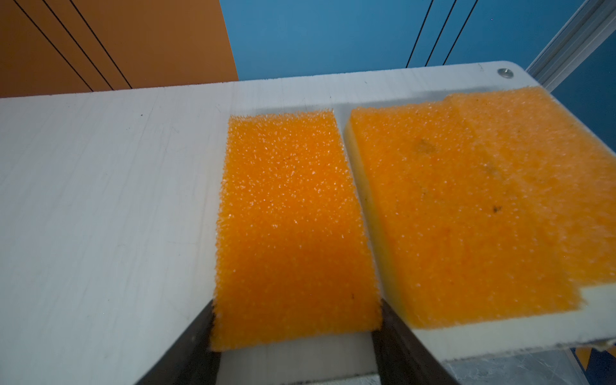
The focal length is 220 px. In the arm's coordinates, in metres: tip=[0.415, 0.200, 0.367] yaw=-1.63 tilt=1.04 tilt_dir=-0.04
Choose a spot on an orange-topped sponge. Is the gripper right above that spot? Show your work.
Orange-topped sponge: at (296, 277)
Where the gripper would land: (298, 309)
Offset right in the picture ≈ -0.001 m
Offset up in the picture ≈ 0.009 m
Picture right, in the arm's axes = (cos(yaw), sin(yaw)) = (cos(-1.63), sin(-1.63)) = (-0.059, -0.998)
Picture up, in the arm's axes = (-sin(yaw), cos(yaw)) = (0.998, -0.059)
Move = offset right · picture right + offset up · picture up = -0.001 · (-0.059, -0.998) + 0.009 · (0.998, -0.059) = (0.009, 0.000) m
New position = tip + move = (0.415, 0.200) + (0.009, 0.000) = (0.424, 0.200) m
Length of the move = √(0.009² + 0.000²) = 0.009 m
Lined up (within 0.02 m)? 0.009 < 0.02, so yes
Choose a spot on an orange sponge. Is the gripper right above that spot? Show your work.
Orange sponge: at (546, 157)
Where the gripper would land: (298, 309)
Offset right in the picture ≈ 0.136 m
Offset up in the picture ≈ 0.066 m
Picture right, in the arm's axes = (cos(yaw), sin(yaw)) = (cos(-1.63), sin(-1.63)) = (-0.059, -0.998)
Picture up, in the arm's axes = (-sin(yaw), cos(yaw)) = (0.998, -0.059)
Move = offset right · picture right + offset up · picture up = 0.136 · (-0.059, -0.998) + 0.066 · (0.998, -0.059) = (0.058, -0.140) m
New position = tip + move = (0.415, 0.200) + (0.058, -0.140) = (0.473, 0.060) m
Length of the move = √(0.058² + (-0.140)²) = 0.152 m
Lined up (within 0.02 m)? 0.152 ≥ 0.02, so no
